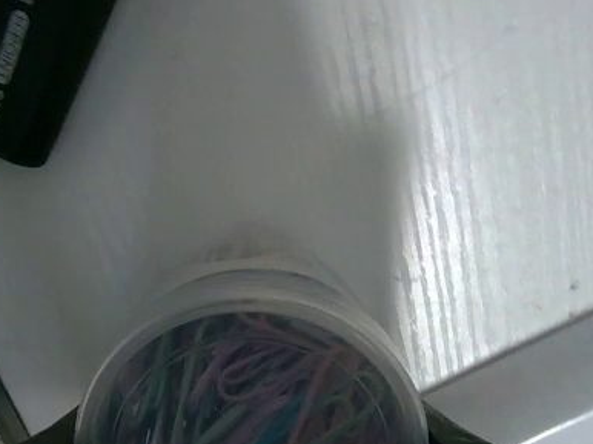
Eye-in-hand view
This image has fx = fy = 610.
> Looking at the gripper, is the black marker off to its left or its right?
left
> What forward distance along the gripper's pointing direction separates the fingertips from the black marker?
3.3 centimeters
